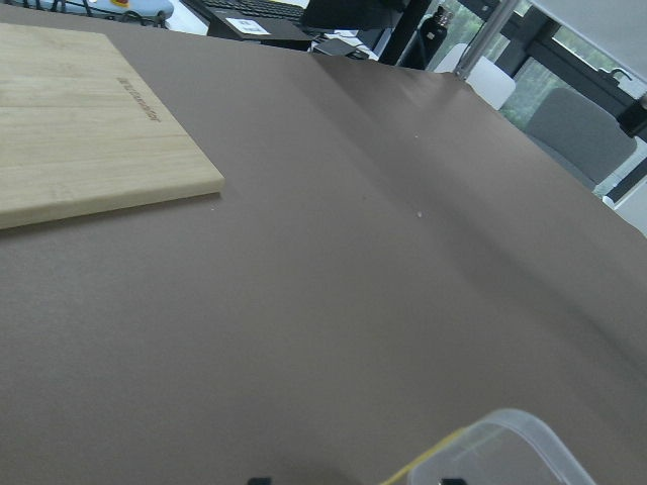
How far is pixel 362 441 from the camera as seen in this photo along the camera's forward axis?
340mm

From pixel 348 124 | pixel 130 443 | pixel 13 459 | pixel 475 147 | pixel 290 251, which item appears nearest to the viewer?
pixel 13 459

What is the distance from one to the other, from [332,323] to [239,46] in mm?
478

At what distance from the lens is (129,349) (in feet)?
1.002

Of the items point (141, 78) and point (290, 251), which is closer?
point (290, 251)

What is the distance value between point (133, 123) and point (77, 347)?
225 millimetres

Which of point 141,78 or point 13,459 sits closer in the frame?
point 13,459

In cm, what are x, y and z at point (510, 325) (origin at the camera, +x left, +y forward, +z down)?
(-20.8, 52.5, 9.0)

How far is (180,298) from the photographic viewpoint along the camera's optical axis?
0.349 metres

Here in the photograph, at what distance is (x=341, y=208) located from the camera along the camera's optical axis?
527 mm

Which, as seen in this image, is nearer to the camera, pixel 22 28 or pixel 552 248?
pixel 22 28

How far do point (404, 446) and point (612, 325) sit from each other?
43.9 cm

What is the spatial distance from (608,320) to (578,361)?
0.142m

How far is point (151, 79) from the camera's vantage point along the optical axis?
0.524m

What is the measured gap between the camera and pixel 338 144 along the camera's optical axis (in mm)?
625

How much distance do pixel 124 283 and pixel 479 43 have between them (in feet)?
3.379

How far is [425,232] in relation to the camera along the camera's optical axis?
1.890 ft

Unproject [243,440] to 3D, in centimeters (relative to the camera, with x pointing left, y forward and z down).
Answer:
(5.1, 29.9, 12.4)

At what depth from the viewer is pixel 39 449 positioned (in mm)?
246

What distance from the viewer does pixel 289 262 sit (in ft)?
1.409

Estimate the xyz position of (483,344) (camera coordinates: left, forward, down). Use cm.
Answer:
(-16.3, 48.1, 10.1)

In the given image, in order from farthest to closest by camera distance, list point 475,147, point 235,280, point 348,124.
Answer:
point 475,147 → point 348,124 → point 235,280

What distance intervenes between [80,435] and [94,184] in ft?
0.617
